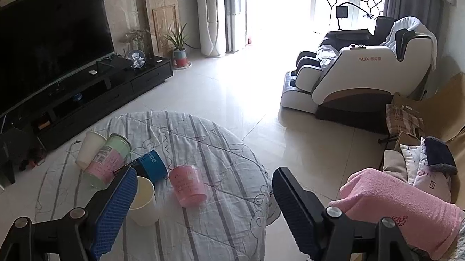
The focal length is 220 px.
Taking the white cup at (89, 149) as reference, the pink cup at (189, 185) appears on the right side in the photo.
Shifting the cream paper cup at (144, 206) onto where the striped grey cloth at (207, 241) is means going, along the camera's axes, 10 cm to the right, 8 cm down and 2 cm forward.
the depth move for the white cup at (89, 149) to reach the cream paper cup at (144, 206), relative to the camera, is closer
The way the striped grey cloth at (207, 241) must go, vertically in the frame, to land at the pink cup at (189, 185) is up.
